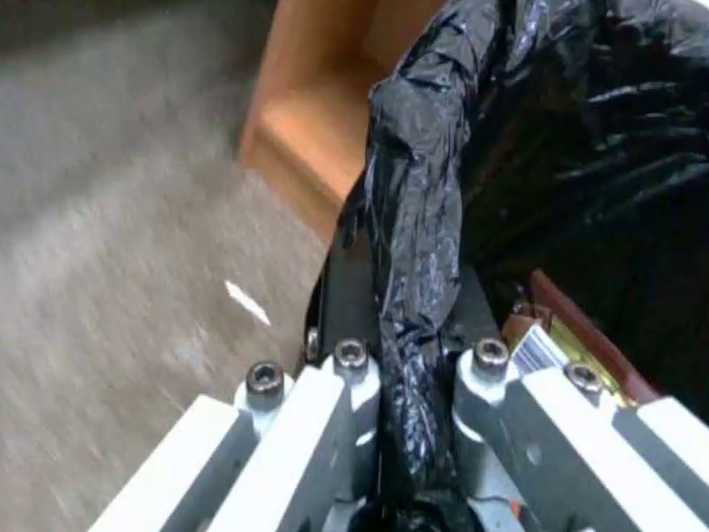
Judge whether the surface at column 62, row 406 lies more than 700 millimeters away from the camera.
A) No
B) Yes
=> A) No
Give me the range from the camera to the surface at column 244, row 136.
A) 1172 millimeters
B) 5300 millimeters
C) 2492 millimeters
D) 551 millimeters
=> D) 551 millimeters
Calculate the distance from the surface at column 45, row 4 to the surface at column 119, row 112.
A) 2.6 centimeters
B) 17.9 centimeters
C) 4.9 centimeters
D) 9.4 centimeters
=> B) 17.9 centimeters
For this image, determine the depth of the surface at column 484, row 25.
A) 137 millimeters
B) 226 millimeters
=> A) 137 millimeters
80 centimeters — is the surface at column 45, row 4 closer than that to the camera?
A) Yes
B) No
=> A) Yes
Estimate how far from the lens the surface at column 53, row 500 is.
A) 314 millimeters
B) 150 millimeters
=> A) 314 millimeters
